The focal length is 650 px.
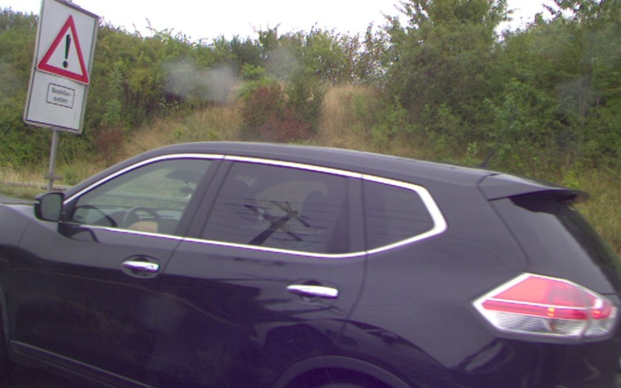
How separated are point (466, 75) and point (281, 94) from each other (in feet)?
23.3

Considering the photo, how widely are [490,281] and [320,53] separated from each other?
28.7 m

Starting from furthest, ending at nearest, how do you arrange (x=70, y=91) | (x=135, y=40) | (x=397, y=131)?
(x=135, y=40), (x=397, y=131), (x=70, y=91)

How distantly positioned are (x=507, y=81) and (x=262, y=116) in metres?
8.75

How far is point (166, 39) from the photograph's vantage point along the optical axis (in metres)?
32.0

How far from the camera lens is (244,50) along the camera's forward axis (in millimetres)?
32404

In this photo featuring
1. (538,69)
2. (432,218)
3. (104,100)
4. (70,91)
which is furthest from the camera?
(104,100)

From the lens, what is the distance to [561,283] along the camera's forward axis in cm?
233

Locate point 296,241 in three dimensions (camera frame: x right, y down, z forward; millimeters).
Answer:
(-75, 247, 3538)

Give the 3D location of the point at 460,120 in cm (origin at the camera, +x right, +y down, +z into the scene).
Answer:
(471, -222, 2015)

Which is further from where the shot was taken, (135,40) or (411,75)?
(135,40)

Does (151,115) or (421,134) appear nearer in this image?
(421,134)

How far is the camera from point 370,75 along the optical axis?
3198 centimetres

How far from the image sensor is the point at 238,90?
26676 millimetres

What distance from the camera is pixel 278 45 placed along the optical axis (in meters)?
32.9

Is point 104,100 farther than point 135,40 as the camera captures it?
No

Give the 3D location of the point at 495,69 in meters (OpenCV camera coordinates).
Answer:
(6.09, -3.93, 20.98)

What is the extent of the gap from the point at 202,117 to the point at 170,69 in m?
3.23

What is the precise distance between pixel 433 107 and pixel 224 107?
965cm

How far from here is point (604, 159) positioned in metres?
18.2

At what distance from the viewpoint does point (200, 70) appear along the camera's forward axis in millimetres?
28648

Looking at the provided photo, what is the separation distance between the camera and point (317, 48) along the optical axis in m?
30.1

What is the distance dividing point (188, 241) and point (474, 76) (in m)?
21.1
